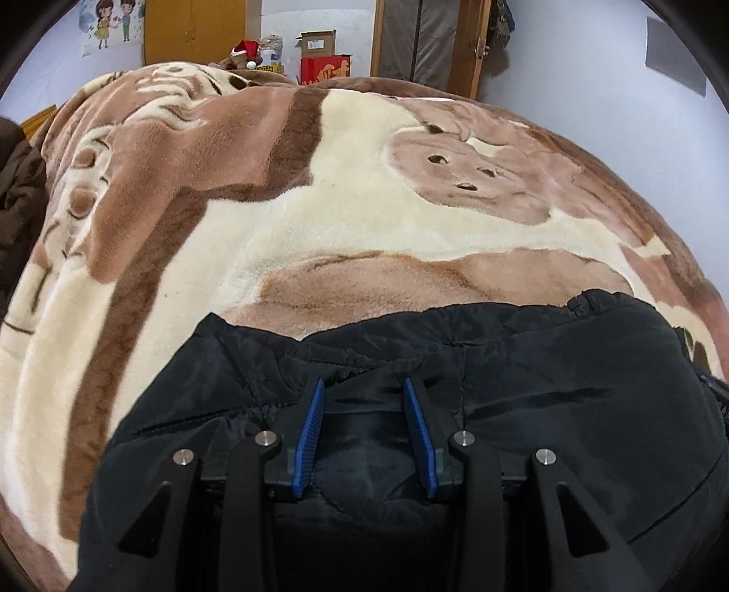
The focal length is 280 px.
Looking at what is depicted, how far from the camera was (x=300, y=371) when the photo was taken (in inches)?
5.37

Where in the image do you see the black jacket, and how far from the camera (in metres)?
[523,378], 0.129 metres

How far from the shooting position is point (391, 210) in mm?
264

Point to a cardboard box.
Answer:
[315,43]

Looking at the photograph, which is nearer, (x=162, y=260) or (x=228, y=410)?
(x=228, y=410)

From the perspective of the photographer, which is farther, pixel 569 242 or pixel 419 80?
pixel 419 80

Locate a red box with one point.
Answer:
(326,70)

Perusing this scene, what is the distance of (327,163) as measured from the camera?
0.31 metres

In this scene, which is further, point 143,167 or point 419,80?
point 419,80

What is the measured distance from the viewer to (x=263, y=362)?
0.14 meters

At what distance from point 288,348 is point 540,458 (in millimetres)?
126

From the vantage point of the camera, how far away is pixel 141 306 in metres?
0.17

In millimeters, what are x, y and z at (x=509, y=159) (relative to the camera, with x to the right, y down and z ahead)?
(282, -292, 418)

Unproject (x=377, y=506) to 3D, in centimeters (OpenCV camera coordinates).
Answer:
(0.7, 7.3, 8.7)

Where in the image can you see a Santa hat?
(243,47)

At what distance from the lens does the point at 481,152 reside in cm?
41.7

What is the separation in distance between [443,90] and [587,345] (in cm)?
305.5

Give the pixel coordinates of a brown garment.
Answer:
(17, 191)

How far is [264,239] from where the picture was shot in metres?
0.22

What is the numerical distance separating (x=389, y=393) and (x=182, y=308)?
0.16 metres

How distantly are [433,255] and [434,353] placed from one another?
115 mm

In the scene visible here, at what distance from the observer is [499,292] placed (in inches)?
7.92
